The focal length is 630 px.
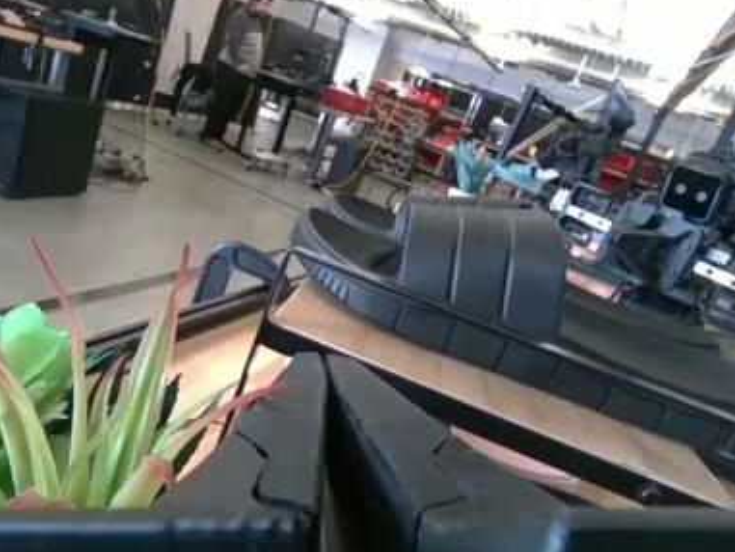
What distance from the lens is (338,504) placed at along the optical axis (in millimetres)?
92

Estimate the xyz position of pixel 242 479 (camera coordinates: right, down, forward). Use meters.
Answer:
(-0.013, 0.021, 0.062)

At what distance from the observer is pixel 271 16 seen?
5.477 meters

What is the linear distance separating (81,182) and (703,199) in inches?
150.57

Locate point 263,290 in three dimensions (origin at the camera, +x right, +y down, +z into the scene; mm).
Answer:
(-117, 16, 685)

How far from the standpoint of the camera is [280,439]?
72 millimetres

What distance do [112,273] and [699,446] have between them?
291.5cm

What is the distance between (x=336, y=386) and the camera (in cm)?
9.2

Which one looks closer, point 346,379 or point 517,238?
point 346,379

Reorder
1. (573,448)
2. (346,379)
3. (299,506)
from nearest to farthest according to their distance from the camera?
(299,506), (346,379), (573,448)

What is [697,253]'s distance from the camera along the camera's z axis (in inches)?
24.90

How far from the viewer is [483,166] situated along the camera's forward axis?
7.118 feet

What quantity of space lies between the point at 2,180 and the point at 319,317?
3.603 metres

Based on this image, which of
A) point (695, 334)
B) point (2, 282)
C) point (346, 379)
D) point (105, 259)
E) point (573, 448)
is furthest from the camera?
point (105, 259)

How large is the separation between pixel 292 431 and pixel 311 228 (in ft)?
0.890

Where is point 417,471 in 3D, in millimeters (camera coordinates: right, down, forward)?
(5, 21, 67)

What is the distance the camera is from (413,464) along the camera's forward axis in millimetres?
69

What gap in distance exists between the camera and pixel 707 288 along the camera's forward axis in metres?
0.642

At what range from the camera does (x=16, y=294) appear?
2.303 m

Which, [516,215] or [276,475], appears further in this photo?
[516,215]

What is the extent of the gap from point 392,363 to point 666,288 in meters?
0.460

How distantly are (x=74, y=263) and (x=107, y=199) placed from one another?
1.104 metres

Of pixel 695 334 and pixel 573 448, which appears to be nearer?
pixel 573 448
